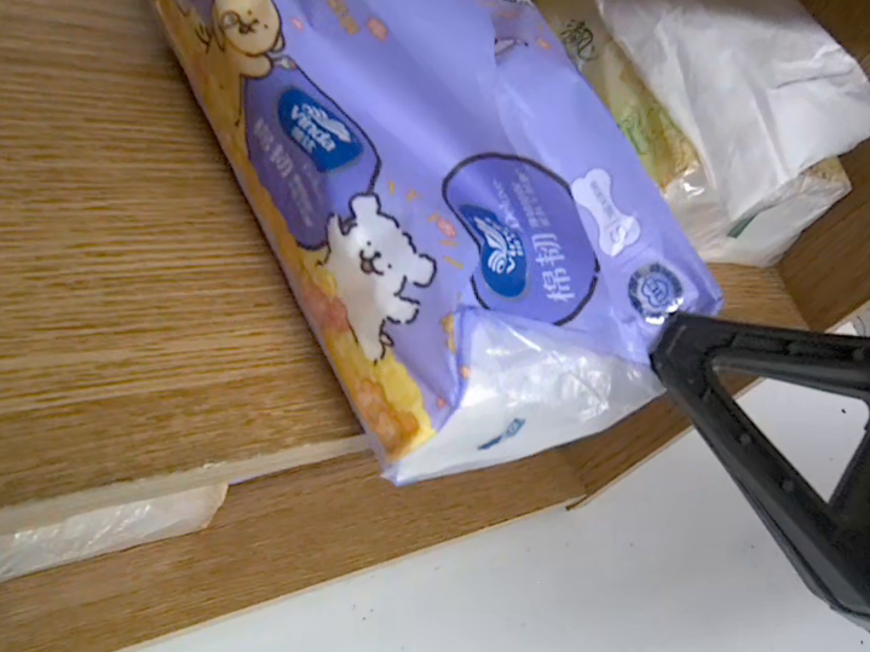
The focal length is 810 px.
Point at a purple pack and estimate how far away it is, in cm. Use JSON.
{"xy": [401, 159], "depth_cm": 18.4}
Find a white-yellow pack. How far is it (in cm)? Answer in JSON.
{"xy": [703, 56], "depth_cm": 25.0}
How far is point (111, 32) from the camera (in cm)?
21.5
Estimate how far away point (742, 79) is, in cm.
24.8
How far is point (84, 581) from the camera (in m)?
0.294
